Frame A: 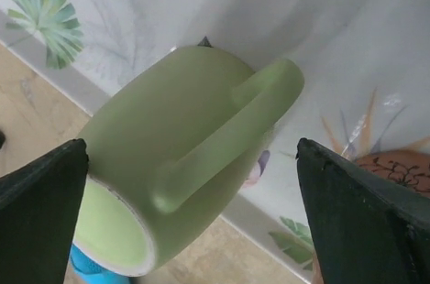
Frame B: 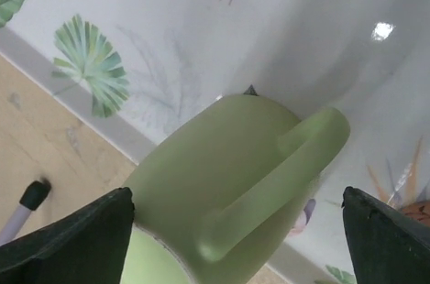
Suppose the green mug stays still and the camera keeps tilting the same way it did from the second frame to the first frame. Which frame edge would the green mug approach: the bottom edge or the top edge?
The top edge
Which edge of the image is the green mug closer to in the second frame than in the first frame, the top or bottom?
Bottom
